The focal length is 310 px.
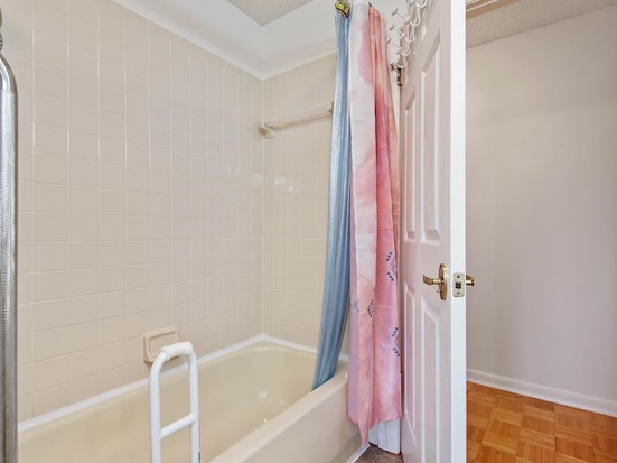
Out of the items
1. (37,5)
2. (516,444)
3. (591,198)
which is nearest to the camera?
(37,5)

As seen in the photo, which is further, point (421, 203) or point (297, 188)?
point (297, 188)

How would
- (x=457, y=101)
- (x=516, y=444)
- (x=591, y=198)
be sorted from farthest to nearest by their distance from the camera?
(x=591, y=198) > (x=516, y=444) > (x=457, y=101)

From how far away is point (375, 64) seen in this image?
138cm

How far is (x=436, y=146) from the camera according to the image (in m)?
1.02

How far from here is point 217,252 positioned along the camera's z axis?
1738 millimetres

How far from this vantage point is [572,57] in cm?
199

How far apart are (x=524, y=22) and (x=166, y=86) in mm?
2207

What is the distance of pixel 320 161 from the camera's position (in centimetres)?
181

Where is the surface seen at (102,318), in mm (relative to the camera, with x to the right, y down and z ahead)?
(-853, 360, 1255)

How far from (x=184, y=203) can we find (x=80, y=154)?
48 centimetres

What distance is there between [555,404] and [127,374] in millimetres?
2469

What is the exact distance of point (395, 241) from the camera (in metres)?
1.52

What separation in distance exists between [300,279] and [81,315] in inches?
43.1

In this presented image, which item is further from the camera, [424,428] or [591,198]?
[591,198]

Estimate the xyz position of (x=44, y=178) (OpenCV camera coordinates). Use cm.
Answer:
(-97, -19, 110)

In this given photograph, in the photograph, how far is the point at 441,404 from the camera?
3.11 feet

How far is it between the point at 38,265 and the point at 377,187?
136 cm

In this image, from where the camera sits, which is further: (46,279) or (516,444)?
(516,444)

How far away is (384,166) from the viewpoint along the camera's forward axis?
54.1 inches

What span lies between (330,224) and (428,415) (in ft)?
2.61

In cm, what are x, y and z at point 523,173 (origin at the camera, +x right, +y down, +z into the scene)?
(143, -39, 213)

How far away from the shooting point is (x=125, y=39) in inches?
52.4
